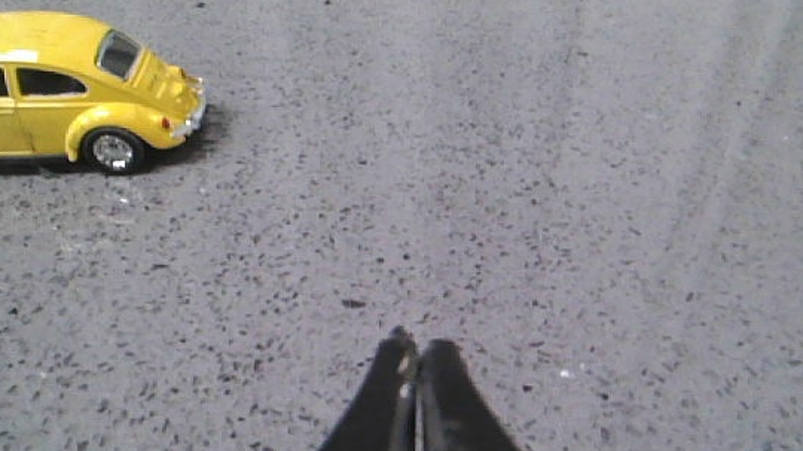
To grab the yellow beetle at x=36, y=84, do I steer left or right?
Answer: Left.
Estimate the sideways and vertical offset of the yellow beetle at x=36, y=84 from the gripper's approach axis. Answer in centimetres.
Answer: 11.5 cm to the left; 2.3 cm up.
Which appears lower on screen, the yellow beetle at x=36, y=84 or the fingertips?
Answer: The fingertips.
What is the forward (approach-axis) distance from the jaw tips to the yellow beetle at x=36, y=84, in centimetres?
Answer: Roughly 12.4 cm.
